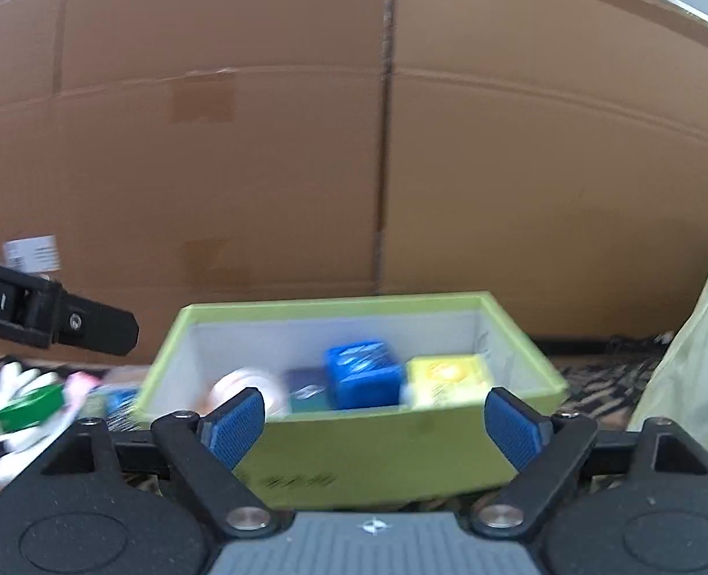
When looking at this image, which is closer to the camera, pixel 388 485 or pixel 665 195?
pixel 388 485

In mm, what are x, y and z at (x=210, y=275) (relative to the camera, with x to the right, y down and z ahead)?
(-143, -12, 410)

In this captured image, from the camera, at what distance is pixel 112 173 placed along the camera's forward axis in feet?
1.192

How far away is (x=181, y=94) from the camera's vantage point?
0.345 m

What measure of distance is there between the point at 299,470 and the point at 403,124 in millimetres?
299

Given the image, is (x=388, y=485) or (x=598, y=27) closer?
(x=388, y=485)

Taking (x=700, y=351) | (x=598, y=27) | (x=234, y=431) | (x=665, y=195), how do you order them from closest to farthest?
(x=234, y=431), (x=700, y=351), (x=598, y=27), (x=665, y=195)

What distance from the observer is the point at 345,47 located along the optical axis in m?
0.343

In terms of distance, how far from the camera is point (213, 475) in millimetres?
66

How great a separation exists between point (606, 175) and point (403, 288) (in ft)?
0.830

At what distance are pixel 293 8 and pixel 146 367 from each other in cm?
38.7

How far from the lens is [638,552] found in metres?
0.039

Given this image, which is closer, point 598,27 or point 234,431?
point 234,431

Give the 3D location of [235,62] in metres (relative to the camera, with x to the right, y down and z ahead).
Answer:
(-0.109, -0.202, 0.339)

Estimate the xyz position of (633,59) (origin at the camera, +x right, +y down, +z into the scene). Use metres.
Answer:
(0.300, -0.251, 0.345)

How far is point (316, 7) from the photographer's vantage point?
327 millimetres

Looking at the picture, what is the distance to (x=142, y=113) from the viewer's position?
34.6 cm

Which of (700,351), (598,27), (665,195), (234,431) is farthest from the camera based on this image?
(665,195)

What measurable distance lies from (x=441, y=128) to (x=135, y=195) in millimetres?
299

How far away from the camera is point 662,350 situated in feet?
1.478

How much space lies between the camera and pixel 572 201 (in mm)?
401

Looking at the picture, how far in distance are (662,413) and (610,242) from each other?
226 millimetres

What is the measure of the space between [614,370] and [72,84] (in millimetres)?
656
